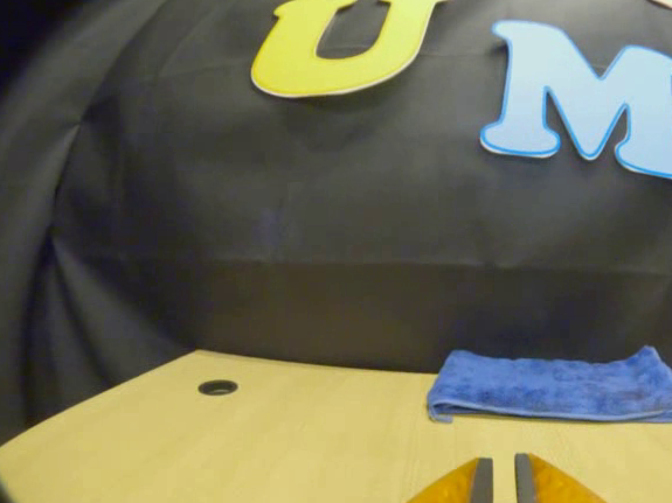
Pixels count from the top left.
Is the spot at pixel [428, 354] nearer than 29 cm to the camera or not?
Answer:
No.
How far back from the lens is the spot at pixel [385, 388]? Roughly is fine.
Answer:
About 49 cm.
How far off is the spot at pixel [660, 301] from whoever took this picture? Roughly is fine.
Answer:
I'd say 41 cm.
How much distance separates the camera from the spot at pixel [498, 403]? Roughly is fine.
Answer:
Roughly 37 cm.
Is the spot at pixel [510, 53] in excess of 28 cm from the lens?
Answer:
Yes.
